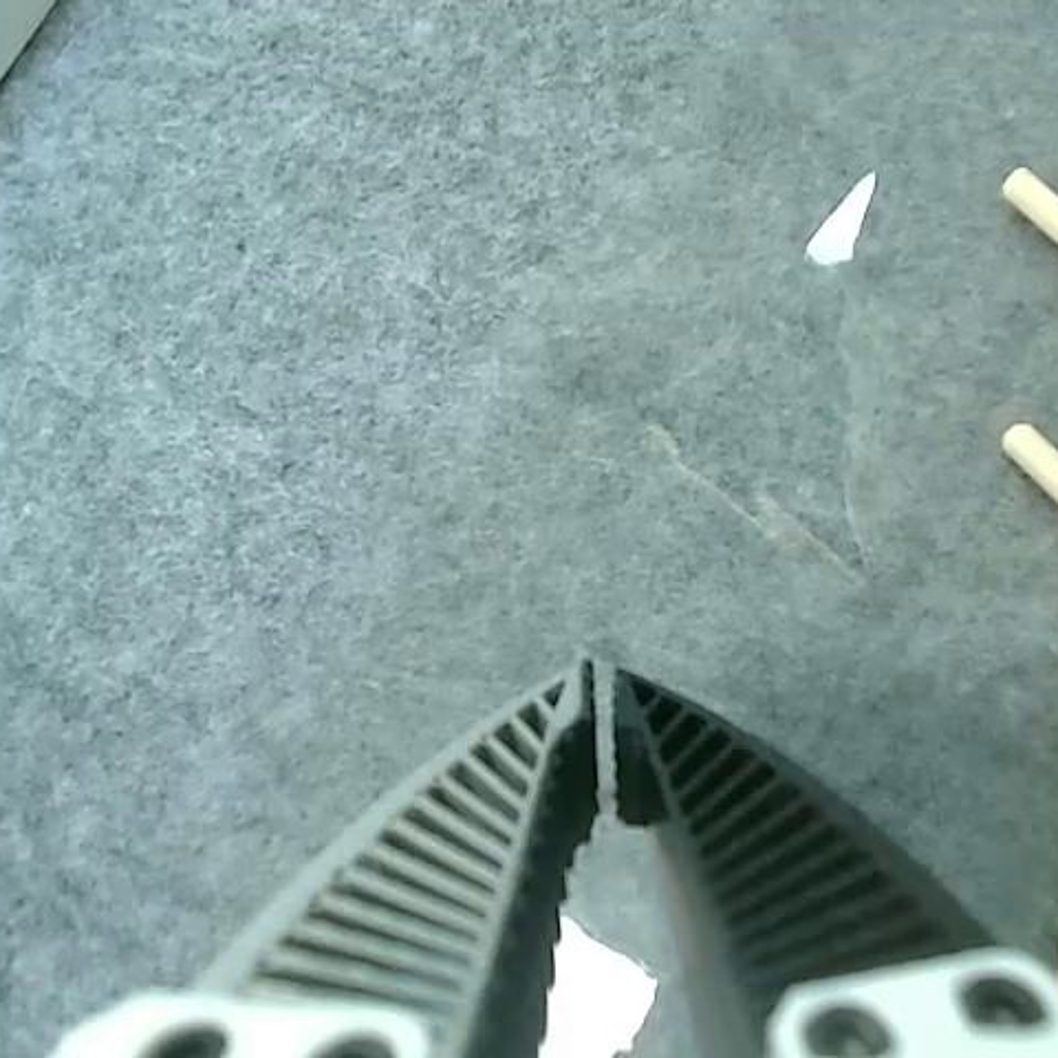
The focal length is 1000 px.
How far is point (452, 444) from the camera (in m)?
0.16
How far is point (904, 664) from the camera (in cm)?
14.3
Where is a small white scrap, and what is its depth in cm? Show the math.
Location: (843, 219)
Edges: (822, 265), (869, 172)
Size in the image = sqrt((869 - 822)^2 + (265 - 172)^2) = 104 px
Real size: about 1.6 cm
Depth = focal length * real size / size in the image = 1000 * 1.6 / 104 = 15.4 cm
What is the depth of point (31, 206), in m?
0.18
